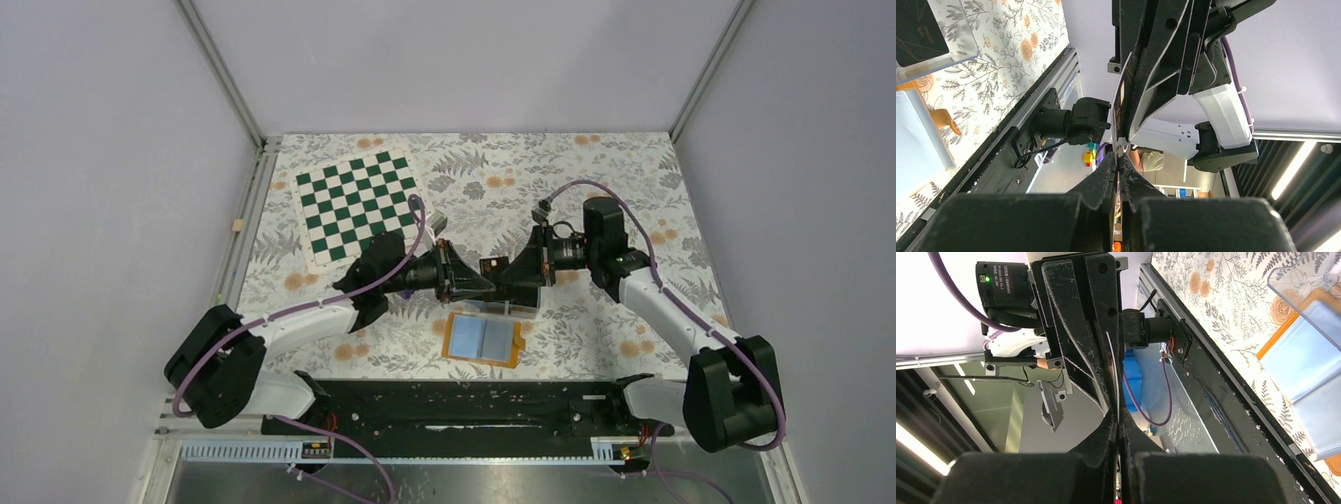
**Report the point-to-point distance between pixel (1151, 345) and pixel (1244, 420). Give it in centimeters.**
Looks like 43.3cm.

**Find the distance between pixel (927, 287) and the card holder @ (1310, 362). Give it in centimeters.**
89.3cm

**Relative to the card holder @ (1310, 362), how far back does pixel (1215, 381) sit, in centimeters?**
About 17.6cm.

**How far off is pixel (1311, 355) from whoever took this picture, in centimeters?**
About 23.9cm.

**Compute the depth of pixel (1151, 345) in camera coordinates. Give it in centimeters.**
Estimated at 73.8cm.

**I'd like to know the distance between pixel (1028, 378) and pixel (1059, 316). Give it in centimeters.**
93.0cm

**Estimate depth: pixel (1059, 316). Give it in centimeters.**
16.6cm from the camera.

